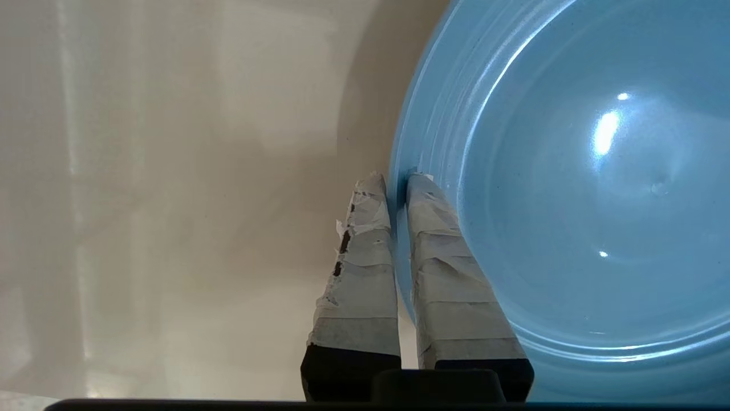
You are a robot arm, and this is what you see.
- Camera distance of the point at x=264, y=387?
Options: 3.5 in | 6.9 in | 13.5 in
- 6.9 in
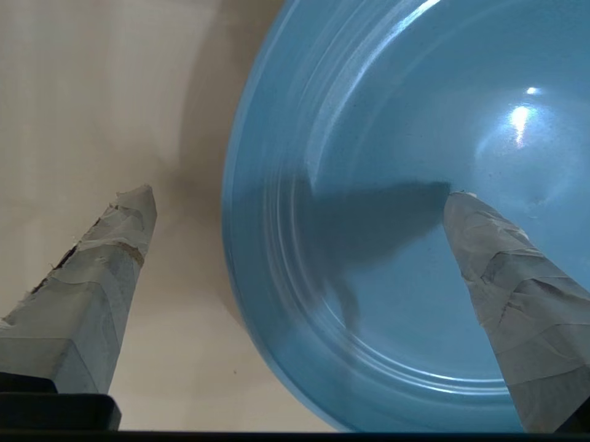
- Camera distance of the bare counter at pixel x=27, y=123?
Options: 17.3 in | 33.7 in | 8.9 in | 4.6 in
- 4.6 in
